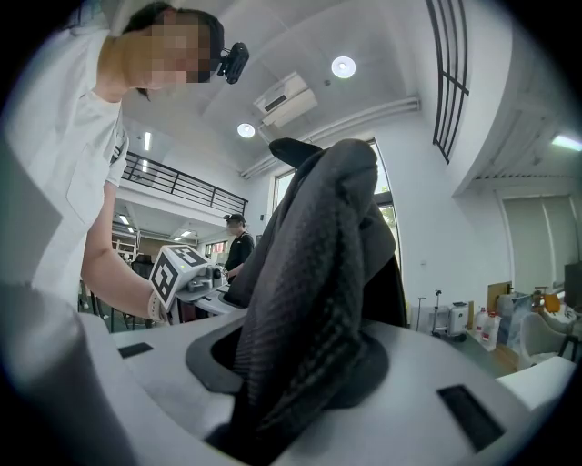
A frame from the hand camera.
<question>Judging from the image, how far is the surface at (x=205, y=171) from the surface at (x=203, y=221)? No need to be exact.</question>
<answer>approx. 172 cm</answer>
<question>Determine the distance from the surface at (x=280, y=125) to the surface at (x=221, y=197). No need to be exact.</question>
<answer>approx. 296 cm</answer>
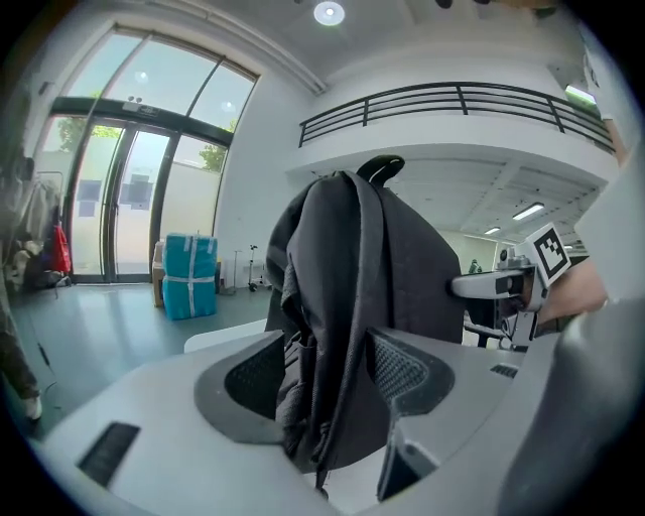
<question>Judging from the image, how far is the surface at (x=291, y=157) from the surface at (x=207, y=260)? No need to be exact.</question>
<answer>approx. 256 cm</answer>
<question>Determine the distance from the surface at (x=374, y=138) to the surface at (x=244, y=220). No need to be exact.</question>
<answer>approx. 241 cm</answer>
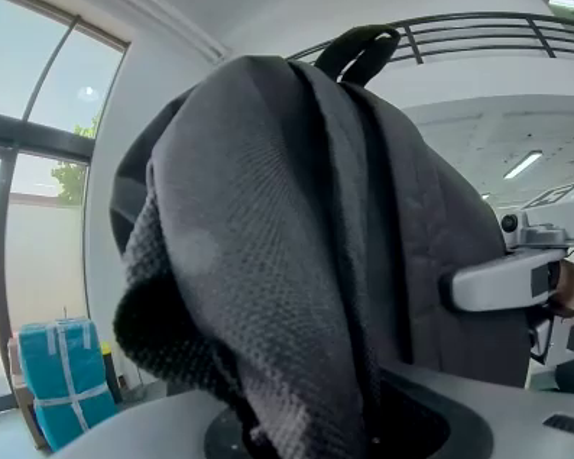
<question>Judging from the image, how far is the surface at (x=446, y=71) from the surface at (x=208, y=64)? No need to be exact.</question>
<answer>approx. 372 cm</answer>
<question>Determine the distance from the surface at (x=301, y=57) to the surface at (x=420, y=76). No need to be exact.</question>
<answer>approx. 155 cm</answer>
